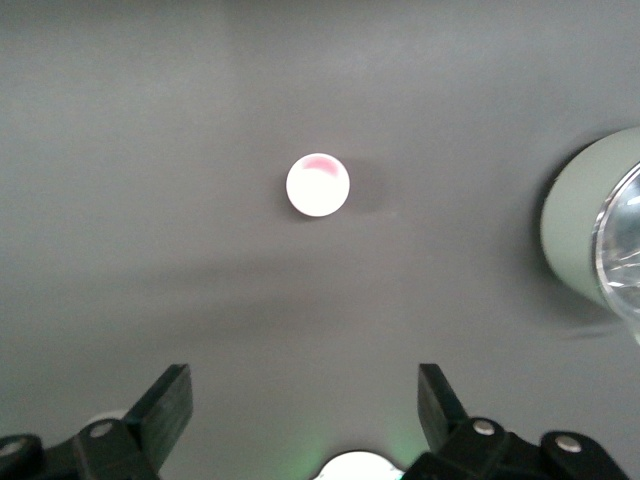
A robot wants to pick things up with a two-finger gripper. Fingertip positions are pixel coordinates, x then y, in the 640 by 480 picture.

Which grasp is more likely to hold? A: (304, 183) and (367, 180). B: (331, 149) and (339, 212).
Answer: B

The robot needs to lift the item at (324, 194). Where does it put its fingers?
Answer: [[286, 179], [349, 174]]

